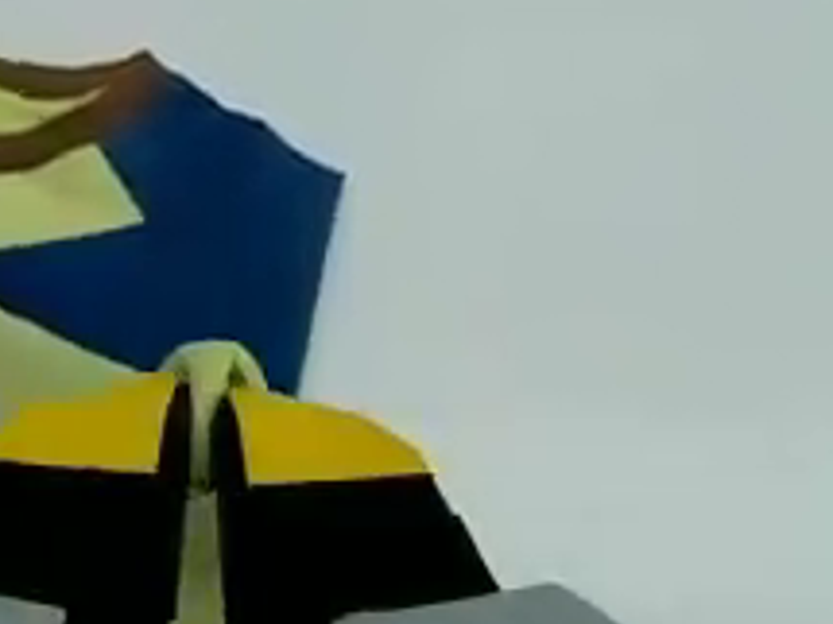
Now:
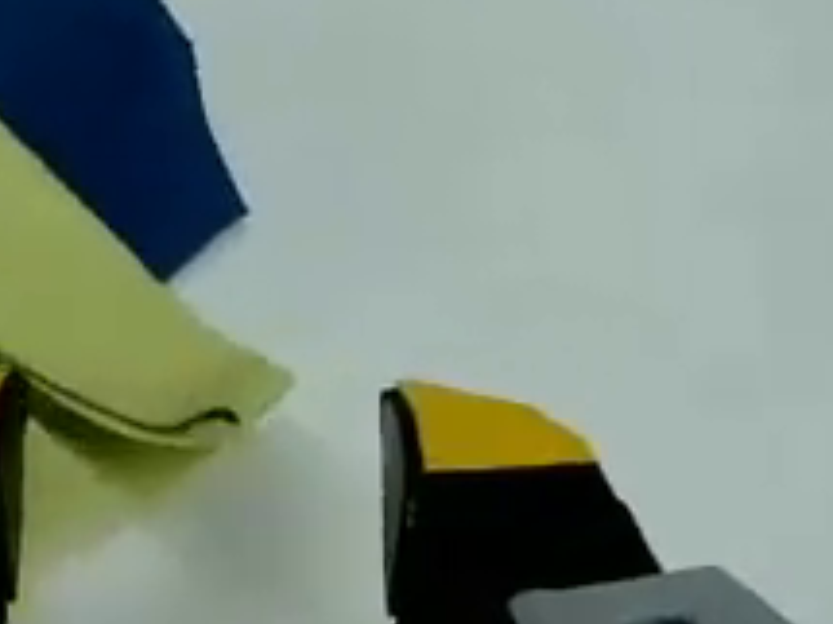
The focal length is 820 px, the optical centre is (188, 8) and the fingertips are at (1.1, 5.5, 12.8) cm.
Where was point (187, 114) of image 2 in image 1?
[286, 165]
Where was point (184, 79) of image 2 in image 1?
[271, 144]
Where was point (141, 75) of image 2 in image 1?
[248, 159]
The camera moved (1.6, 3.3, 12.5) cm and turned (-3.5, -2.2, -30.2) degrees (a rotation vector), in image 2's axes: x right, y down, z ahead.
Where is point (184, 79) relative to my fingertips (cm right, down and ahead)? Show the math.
Same point in image 1: (271, 144)
Lens distortion: too large to triangulate
Depth ≈ 17.7 cm
Right of the camera = (x - centre x) · depth / focal length = (184 - 188) · 17.7 / 820 = -0.1 cm
Down from the camera = (y - centre y) · depth / focal length = (79 - 8) · 17.7 / 820 = 1.5 cm
From the fingertips = (right, down, depth) - fingertips = (-0.1, 1.5, 17.7) - (1.1, 5.5, 12.8) = (-1.2, -4.0, 4.9) cm
Between the fingers? no
